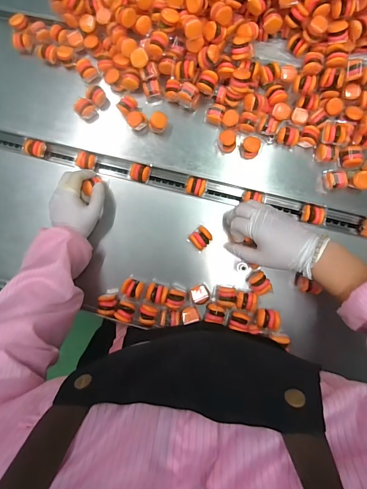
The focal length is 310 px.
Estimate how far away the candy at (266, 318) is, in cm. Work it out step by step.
Edges: (256, 319), (280, 319)
True span: about 3.8 cm
Apparent span = 280 - 256 = 24 px
Depth = focal length * true span / apparent span = 310 * 3.8 / 24 = 49.1 cm
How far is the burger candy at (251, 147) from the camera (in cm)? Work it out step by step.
Edges: (250, 135), (250, 159)
True span: about 4.0 cm
Apparent span = 159 - 135 = 24 px
Depth = focal length * true span / apparent span = 310 * 4.0 / 24 = 51.7 cm
